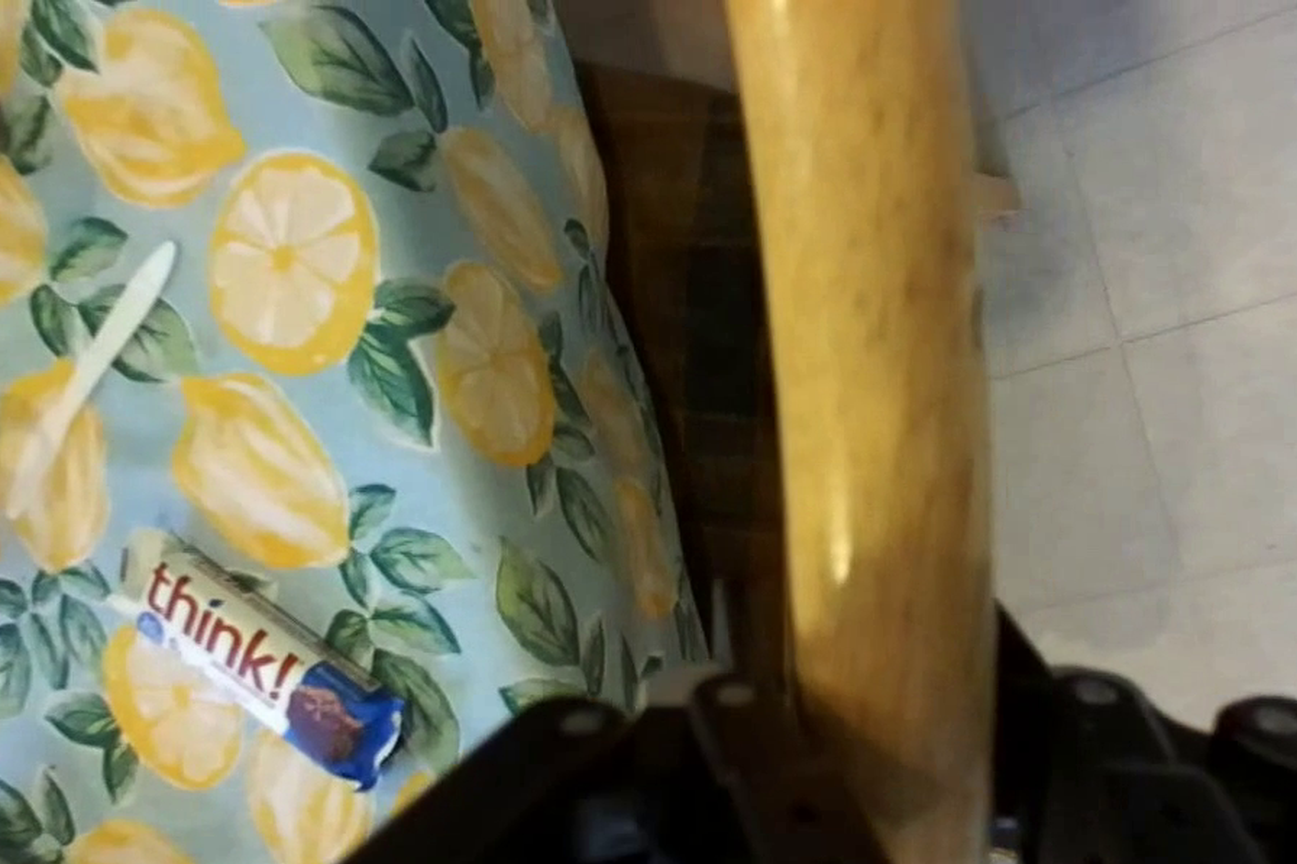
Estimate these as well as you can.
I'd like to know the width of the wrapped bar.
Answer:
Around 1.5 in, I'd say.
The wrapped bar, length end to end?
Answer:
Estimated 5.1 in.
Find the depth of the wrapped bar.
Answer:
About 15.9 in from the camera.
